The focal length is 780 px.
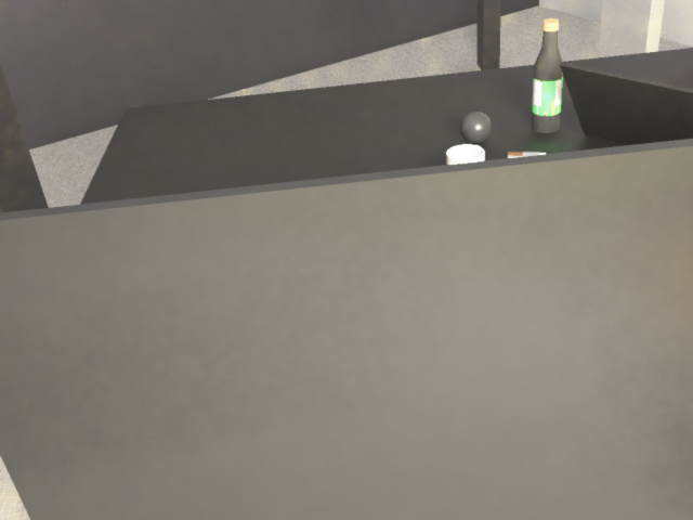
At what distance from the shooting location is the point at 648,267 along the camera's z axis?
3.385 feet

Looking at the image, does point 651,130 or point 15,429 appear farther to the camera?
point 651,130

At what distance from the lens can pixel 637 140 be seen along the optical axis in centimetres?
153.2

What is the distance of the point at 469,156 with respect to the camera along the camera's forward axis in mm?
1481

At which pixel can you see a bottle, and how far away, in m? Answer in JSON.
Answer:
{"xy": [547, 82], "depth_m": 1.608}

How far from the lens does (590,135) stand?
162.4 centimetres

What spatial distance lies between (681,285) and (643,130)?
53.4 cm

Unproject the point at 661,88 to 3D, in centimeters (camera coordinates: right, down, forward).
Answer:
(54.6, -29.8, 135.2)

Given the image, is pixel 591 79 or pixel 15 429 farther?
pixel 591 79

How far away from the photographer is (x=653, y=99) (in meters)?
1.390

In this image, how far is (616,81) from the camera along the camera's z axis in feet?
4.636

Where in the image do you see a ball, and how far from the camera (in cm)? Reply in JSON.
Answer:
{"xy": [475, 127], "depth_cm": 161.1}

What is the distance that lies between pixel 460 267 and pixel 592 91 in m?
0.658

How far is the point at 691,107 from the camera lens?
1346 millimetres

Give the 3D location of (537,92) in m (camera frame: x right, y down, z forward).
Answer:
(0.400, -0.350, 1.632)

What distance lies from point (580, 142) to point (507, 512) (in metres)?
0.772

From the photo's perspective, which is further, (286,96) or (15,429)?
(286,96)

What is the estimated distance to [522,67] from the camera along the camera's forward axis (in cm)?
201.2

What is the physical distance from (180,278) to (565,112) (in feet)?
3.586
